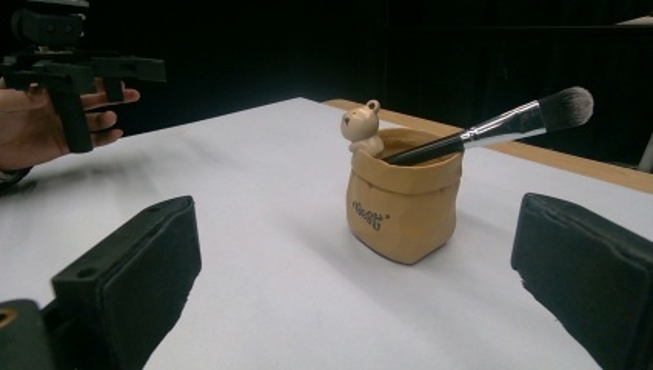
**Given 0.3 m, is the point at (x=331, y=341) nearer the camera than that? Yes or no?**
Yes.

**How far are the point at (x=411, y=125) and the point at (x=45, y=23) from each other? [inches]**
The distance is about 18.8 in.

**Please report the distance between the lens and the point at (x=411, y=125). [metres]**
It's roughly 0.544 m from the lens.

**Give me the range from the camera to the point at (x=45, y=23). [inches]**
Approximately 13.3 in.

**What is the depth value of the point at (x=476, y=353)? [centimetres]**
I'd say 17.6 cm.

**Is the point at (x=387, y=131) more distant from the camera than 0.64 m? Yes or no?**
No.

